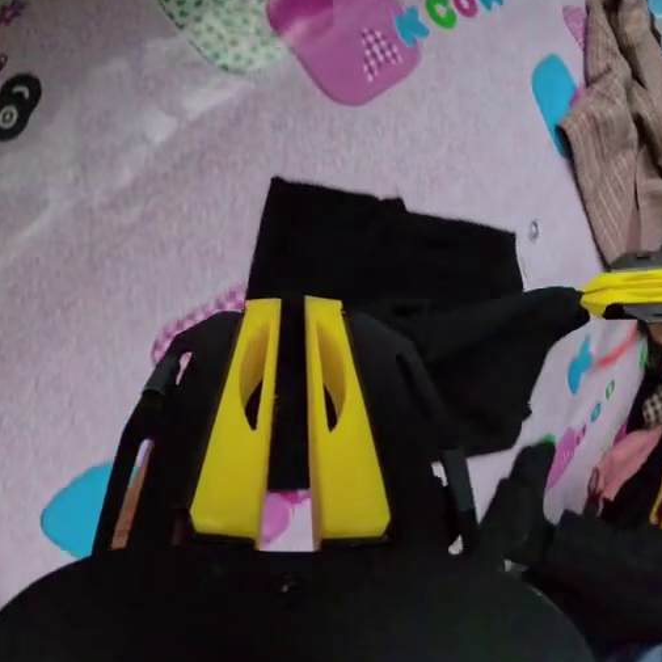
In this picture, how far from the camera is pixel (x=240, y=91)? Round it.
21 cm.

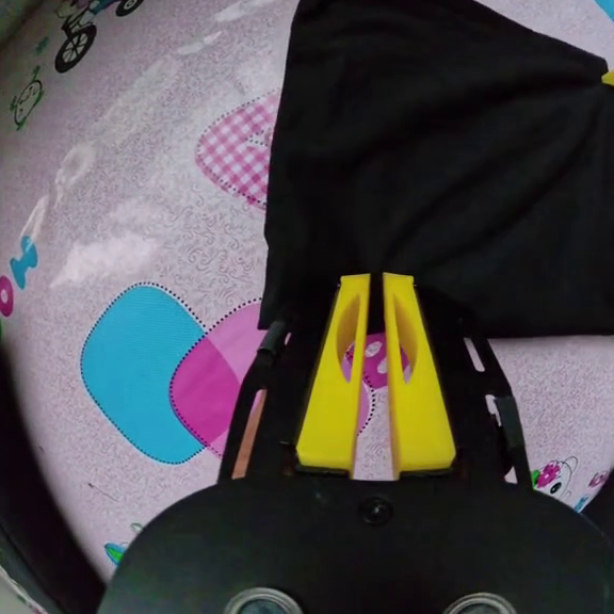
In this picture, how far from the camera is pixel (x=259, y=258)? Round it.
18 cm.

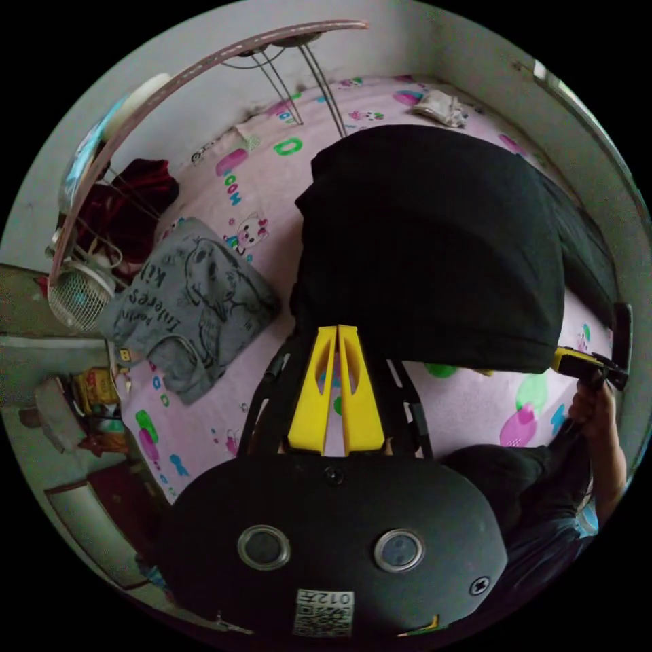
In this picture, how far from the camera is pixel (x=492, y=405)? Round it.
32 cm.

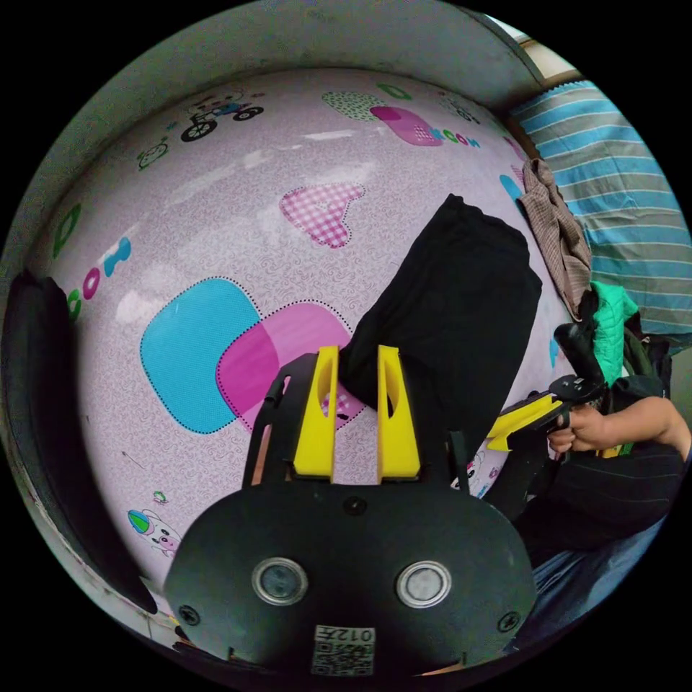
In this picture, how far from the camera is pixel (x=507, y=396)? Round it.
24 cm.

